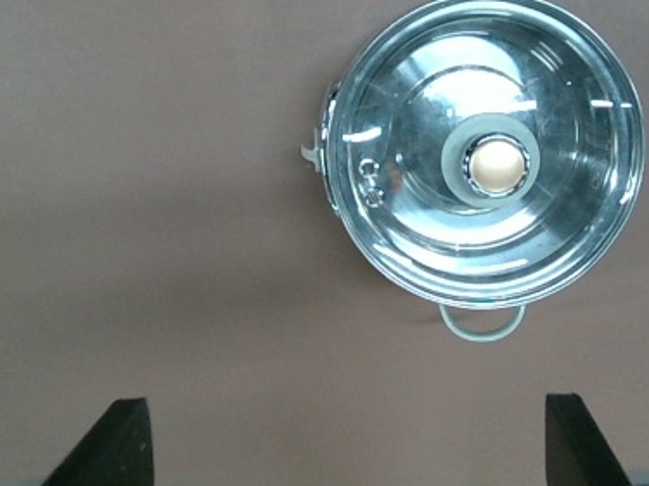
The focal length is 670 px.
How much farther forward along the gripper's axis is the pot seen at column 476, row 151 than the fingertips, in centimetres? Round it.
around 31 centimetres
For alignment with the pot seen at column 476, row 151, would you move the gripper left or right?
right
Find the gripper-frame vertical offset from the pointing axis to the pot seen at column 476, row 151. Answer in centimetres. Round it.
3 centimetres up
